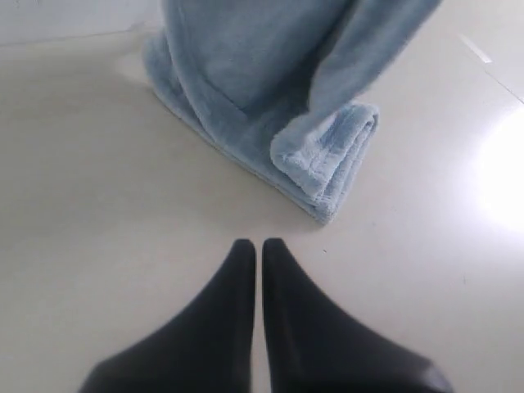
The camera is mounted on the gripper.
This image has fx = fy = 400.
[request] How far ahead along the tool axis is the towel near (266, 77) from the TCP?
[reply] 31.0 cm
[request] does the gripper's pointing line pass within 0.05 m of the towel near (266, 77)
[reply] yes
